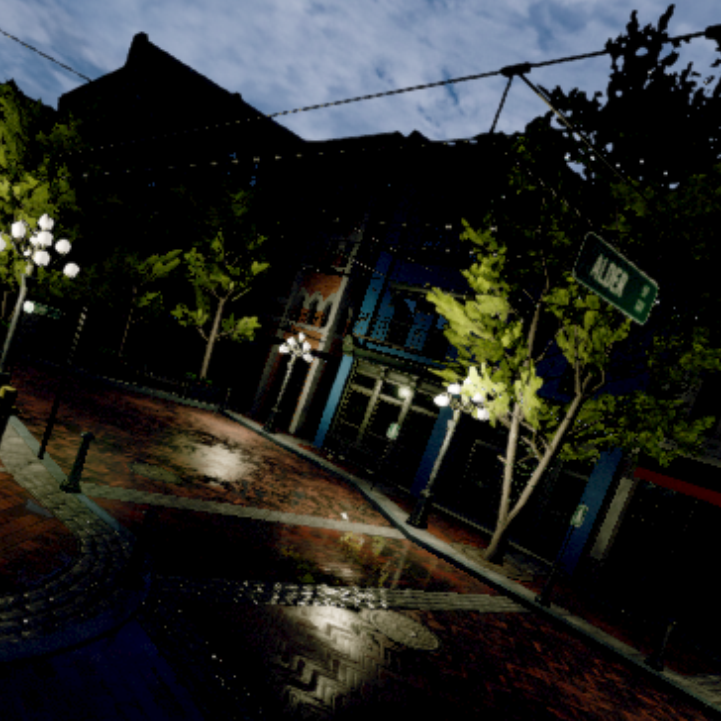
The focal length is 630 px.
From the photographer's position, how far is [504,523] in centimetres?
1393

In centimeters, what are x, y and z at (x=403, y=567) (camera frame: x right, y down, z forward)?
(73, 378, 1132)

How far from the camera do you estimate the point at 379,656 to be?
7086mm

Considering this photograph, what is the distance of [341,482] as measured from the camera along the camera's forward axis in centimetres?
1817

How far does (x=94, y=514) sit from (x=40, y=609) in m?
2.81

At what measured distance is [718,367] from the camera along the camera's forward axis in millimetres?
12041

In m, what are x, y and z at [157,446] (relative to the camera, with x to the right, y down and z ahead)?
(-4.67, 2.00, 13.89)

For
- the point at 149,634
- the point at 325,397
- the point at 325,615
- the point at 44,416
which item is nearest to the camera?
the point at 149,634

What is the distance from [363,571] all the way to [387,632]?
2.30m

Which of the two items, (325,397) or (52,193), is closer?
(52,193)

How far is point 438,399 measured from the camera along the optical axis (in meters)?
15.3

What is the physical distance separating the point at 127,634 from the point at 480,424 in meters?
15.8

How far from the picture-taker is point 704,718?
30.5ft

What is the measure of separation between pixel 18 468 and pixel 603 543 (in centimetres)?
1335

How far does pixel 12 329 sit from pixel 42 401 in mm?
4319

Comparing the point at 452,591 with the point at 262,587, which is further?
the point at 452,591

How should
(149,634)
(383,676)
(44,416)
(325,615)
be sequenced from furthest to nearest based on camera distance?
(44,416) → (325,615) → (383,676) → (149,634)

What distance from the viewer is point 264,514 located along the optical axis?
11447 millimetres

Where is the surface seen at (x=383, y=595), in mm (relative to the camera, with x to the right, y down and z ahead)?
(316, 3556, 9328)

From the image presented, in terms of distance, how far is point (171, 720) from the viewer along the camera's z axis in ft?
14.5

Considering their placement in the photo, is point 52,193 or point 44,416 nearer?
point 44,416

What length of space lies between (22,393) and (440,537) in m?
10.5

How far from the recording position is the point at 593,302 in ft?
41.9
